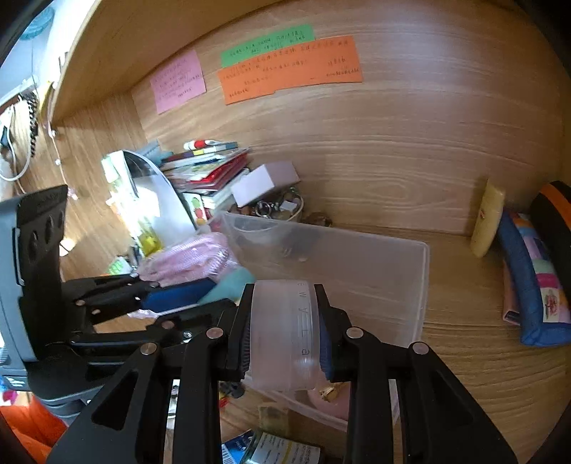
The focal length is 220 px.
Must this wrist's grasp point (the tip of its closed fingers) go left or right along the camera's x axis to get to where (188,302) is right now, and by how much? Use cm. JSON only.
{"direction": "left", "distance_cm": 7.0}

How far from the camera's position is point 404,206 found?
10.98 inches

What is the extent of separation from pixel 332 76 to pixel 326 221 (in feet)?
0.692

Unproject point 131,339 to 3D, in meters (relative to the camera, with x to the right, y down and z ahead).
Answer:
(-0.078, 0.053, 0.084)

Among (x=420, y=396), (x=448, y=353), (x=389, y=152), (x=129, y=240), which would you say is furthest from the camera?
(x=129, y=240)

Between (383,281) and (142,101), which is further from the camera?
(142,101)

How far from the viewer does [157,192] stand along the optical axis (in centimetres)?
28.6

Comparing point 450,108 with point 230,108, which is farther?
point 230,108

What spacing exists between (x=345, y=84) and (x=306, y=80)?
0.051 m

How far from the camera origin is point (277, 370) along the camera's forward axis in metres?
0.080

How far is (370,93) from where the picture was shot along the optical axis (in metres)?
0.208

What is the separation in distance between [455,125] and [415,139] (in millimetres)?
61

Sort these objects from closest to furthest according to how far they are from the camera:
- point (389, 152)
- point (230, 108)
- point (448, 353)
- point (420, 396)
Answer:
point (420, 396) → point (448, 353) → point (389, 152) → point (230, 108)

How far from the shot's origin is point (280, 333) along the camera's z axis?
8.5 centimetres

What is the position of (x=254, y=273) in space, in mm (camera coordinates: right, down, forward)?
(-38, 50, 292)

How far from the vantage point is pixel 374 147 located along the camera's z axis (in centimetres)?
25.1

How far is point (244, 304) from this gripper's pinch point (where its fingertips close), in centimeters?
3.7

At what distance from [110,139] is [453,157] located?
60.4 cm

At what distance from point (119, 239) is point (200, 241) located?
34.3cm

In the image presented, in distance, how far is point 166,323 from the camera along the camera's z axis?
105 millimetres

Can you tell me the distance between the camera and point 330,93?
0.230 m

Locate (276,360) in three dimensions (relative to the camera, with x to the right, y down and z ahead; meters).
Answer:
(-0.003, 0.051, 0.080)

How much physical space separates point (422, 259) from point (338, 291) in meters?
0.107

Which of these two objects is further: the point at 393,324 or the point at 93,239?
the point at 93,239

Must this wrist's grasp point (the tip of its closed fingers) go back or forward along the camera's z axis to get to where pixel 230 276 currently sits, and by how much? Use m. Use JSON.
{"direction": "forward", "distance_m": 0.031}

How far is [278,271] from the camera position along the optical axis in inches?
11.24

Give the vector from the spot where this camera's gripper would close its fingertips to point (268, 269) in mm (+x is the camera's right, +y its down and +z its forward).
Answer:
(-21, 7, 165)
